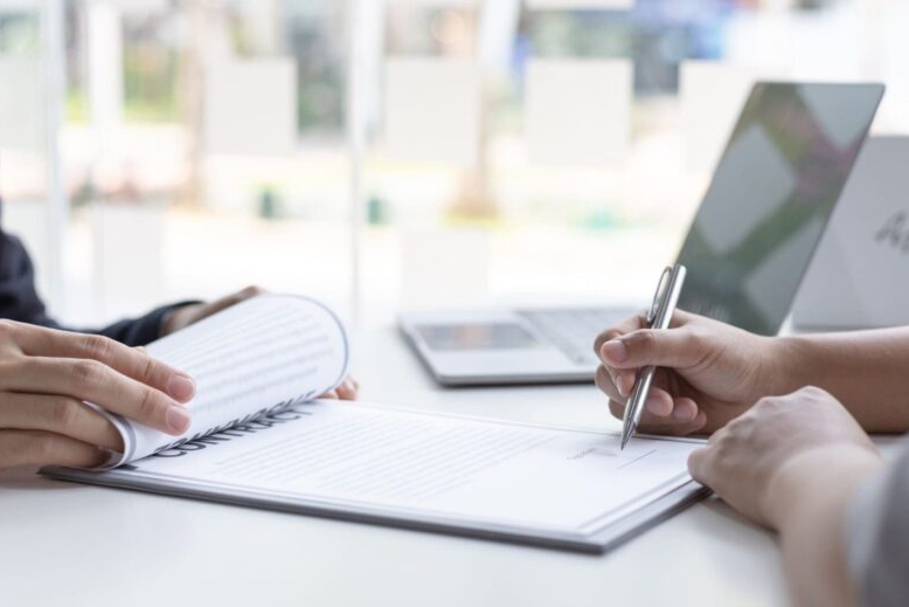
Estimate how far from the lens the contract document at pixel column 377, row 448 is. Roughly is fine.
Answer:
Around 100 cm.
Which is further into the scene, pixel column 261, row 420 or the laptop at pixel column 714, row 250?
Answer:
That would be the laptop at pixel column 714, row 250.
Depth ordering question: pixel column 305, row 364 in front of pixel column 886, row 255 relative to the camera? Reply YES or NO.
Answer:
YES
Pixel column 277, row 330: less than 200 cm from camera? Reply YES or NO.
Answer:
YES
